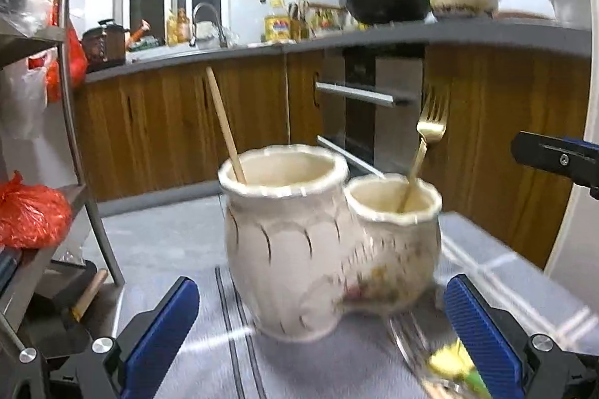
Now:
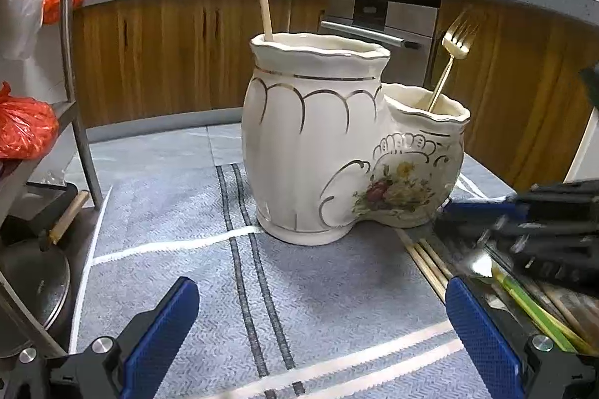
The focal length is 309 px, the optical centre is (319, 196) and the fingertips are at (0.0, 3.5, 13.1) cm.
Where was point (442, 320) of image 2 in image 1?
out of view
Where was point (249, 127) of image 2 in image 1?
[229, 253]
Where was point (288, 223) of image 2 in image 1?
[276, 329]
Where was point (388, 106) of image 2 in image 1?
[355, 215]
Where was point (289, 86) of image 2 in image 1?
[254, 222]
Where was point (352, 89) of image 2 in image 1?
[312, 215]
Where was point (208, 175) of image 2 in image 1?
[207, 278]
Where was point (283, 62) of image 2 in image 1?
[245, 202]
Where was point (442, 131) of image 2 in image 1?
[411, 231]
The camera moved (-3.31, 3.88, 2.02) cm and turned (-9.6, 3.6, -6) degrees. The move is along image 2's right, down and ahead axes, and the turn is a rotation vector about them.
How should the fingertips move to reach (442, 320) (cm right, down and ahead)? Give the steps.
Same point in image 1: out of view, so can't triangulate
Depth by eye ≈ 17.1 cm
Right of the camera ≈ 7.7 cm
Down from the camera ≈ 7.8 cm
From the fingertips = (right, down, depth) - fingertips = (7.7, 7.8, 17.1) - (0.0, 3.5, 13.1) = (7.7, 4.3, 4.0) cm
If I closed now, would that point be between the fingertips? no
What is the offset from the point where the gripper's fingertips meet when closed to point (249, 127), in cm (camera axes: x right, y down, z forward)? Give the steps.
Same point in image 1: (229, 253)
Lens distortion: too large to triangulate
Depth by eye ≈ 17.6 cm
Right of the camera ≈ -4.2 cm
Down from the camera ≈ -4.1 cm
From the fingertips = (right, down, depth) - fingertips = (-4.2, -4.1, 17.6) - (0.0, 3.5, 13.1) = (-4.2, -7.6, 4.5) cm
If I closed now, would that point be between the fingertips? no
